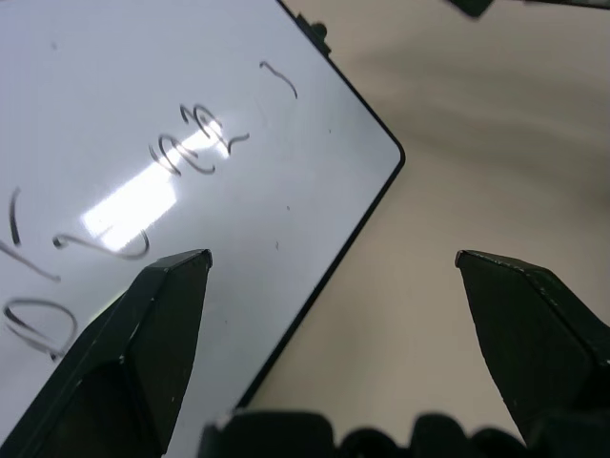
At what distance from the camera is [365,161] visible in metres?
0.246

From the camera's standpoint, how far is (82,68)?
16.4cm

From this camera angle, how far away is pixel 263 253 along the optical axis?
189 mm

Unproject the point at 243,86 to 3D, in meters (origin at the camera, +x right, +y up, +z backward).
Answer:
(-0.034, 0.081, -0.209)

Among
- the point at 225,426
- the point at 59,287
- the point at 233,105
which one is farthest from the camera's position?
the point at 233,105

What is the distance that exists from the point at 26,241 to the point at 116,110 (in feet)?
0.224

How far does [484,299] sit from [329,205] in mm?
136

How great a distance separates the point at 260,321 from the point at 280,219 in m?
0.054

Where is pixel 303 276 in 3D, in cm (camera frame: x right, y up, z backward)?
(0.0, -2.4, -19.8)

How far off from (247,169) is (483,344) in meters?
0.142

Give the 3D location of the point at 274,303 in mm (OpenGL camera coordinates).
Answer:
(-14, -36, -185)

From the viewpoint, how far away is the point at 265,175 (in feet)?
0.663

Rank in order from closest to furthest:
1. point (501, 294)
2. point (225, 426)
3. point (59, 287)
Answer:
point (225, 426) < point (501, 294) < point (59, 287)

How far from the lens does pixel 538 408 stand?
70mm

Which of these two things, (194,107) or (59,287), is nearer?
(59,287)

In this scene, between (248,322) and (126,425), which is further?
(248,322)

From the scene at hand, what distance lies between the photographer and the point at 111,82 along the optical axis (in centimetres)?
17.0

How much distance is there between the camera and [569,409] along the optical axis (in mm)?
64

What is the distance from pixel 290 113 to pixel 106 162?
0.107 meters

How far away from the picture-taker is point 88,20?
17.0 cm

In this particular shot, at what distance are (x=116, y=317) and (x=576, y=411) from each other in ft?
0.264

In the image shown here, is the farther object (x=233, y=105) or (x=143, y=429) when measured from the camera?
(x=233, y=105)

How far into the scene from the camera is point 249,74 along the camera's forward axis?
0.213 meters
